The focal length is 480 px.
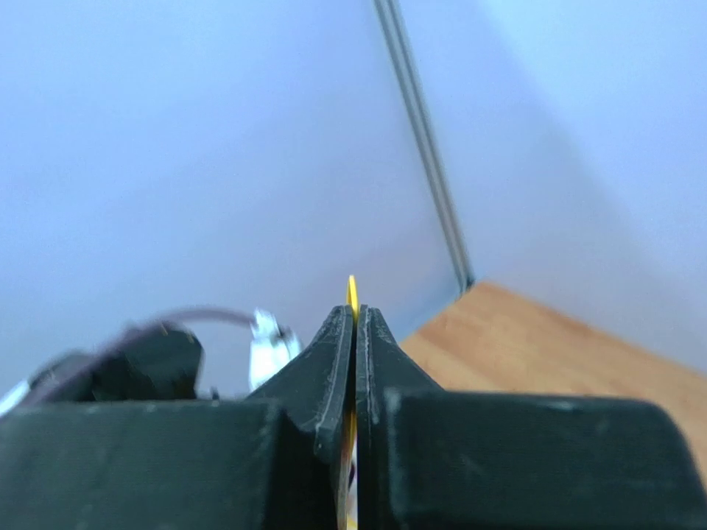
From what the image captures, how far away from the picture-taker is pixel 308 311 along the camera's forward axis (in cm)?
95.6

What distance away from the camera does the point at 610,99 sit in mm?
607

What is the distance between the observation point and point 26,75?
0.63m

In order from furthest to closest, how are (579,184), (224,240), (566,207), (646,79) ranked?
(224,240) > (566,207) > (579,184) > (646,79)

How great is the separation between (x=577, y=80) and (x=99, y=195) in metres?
0.70

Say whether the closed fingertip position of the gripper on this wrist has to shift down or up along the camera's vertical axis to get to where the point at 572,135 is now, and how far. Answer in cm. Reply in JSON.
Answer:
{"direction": "up", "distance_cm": 20.4}

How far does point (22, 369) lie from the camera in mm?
730

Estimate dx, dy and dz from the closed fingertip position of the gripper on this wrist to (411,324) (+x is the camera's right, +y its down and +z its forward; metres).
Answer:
(0.131, 0.119, 0.924)

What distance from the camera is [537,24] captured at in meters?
0.63

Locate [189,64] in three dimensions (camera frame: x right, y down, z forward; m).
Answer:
(-0.250, -0.306, 0.719)

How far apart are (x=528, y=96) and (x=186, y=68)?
519 mm

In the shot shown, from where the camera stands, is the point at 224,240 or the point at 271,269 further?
the point at 271,269

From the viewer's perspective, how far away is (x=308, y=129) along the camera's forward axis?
844 mm

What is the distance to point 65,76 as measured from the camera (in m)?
0.65

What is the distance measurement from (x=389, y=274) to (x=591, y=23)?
1.946ft

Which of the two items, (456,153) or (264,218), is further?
(456,153)

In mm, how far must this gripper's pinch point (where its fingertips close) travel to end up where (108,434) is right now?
118

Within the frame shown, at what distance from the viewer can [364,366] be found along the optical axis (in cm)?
9.5

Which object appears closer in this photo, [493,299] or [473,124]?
[473,124]

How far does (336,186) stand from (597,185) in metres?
0.45

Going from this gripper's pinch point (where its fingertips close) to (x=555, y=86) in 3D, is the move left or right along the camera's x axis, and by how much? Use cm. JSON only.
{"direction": "right", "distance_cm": 28.4}

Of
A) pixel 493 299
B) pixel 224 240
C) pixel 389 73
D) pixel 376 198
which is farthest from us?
pixel 493 299

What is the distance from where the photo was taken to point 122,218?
738mm

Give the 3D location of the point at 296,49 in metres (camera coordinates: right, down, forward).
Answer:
(-0.096, -0.361, 0.792)

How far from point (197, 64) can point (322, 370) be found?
2.458 feet

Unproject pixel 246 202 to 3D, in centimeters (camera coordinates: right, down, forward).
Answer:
(-18.7, -11.0, 82.7)

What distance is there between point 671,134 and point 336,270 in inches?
23.56
